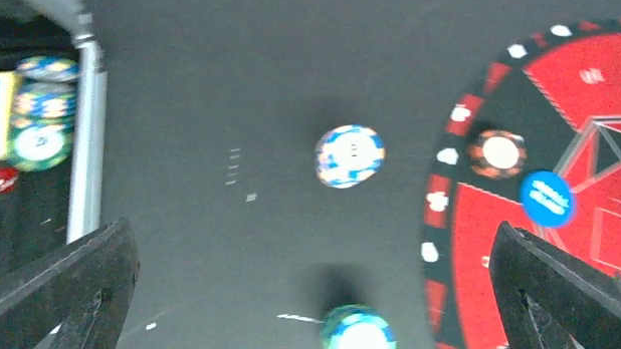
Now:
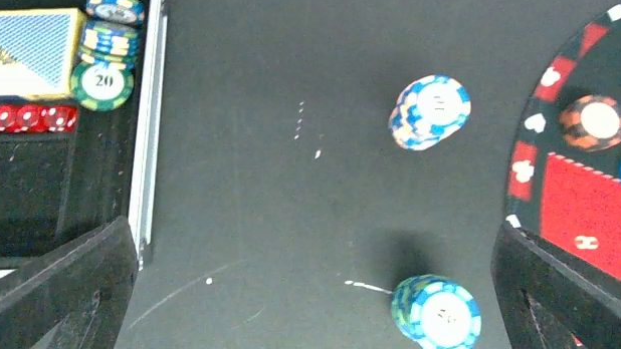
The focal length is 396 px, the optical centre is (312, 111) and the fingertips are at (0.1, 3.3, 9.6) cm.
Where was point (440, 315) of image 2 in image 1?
[358, 343]
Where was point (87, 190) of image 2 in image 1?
[27, 249]
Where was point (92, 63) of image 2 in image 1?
[27, 127]
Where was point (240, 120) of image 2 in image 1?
[177, 170]
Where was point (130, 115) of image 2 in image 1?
[68, 173]
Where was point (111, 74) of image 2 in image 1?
[47, 135]
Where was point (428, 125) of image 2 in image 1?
[345, 172]
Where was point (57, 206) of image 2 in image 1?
out of view
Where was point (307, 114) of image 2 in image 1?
[240, 160]
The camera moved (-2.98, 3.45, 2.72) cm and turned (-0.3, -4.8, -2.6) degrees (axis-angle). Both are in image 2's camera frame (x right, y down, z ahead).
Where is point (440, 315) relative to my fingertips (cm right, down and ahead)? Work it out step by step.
Match in image 1: (358, 343)
Lens distortion: small
With the camera's turn undone = (358, 343) rotated by (0.3, 4.8, 2.6) degrees = (381, 346)
Disparity in x = 381 − 440 = -59 px
Pixels from centre = 381 − 312 = 69 px
Depth = (focal length × move right − pixels from centre × move ahead) / disparity = (396 × (-2.98) − 69 × 2.72) / (-59) = (-1180.08 − 187.68) / (-59) = -1367.76 / (-59) = 23.2 cm
Right of the camera ≈ 7.6 cm
Down from the camera ≈ 12.2 cm
From the fingertips = (right, down, depth) − fingertips = (7.6, 12.2, 23.2) − (0.1, 3.3, 9.6) = (7.5, 8.9, 13.6) cm
Between the fingers? no
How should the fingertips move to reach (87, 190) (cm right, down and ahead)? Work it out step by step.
Match in image 1: (27, 249)
Lens distortion: small
With the camera's turn undone = (27, 249) rotated by (0.3, 4.8, 2.6) degrees = (70, 228)
Disparity in y = 228 − 190 = 38 px
Pixels from centre = 228 − 111 = 117 px
Depth = (focal length × move down − pixels from centre × move ahead) / disparity = (396 × 3.45 − 117 × 2.72) / 38 = (1366.2 − 318.24) / 38 = 1047.96 / 38 = 27.6 cm
Right of the camera ≈ -15.9 cm
Down from the camera ≈ 5.6 cm
From the fingertips = (right, down, depth) − fingertips = (-15.9, 5.6, 27.6) − (0.1, 3.3, 9.6) = (-16.0, 2.3, 18.0) cm
Between the fingers? no
